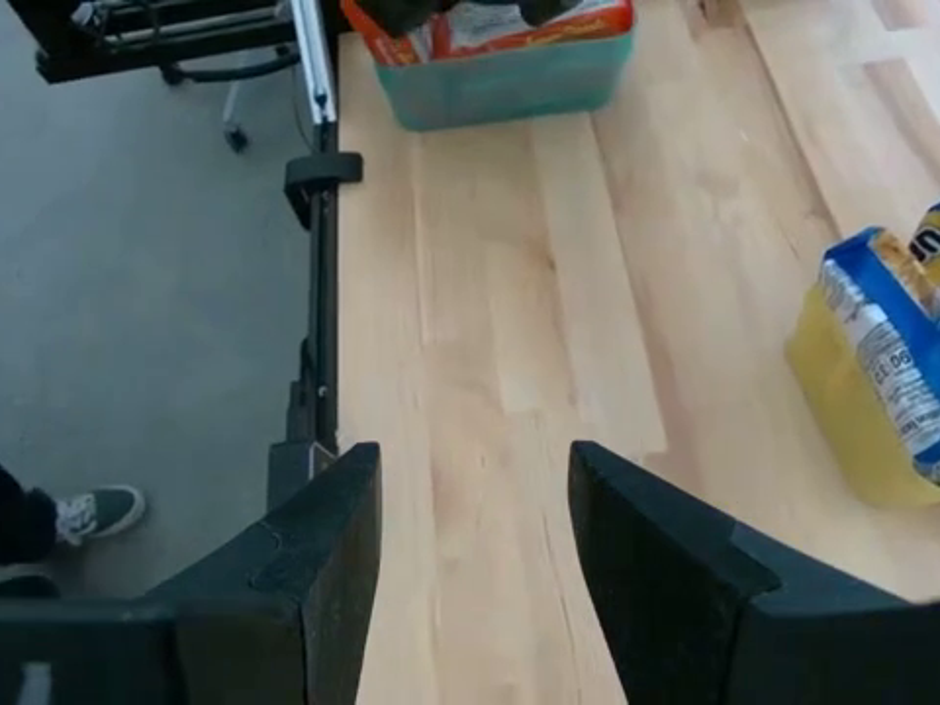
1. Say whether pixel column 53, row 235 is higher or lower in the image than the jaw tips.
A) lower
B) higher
B
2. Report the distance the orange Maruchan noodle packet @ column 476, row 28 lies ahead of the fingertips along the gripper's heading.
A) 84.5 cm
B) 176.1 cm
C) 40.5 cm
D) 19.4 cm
C
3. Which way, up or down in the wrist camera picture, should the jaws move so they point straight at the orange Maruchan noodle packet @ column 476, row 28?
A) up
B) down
A
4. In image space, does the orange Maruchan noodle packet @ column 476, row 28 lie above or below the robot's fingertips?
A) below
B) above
B
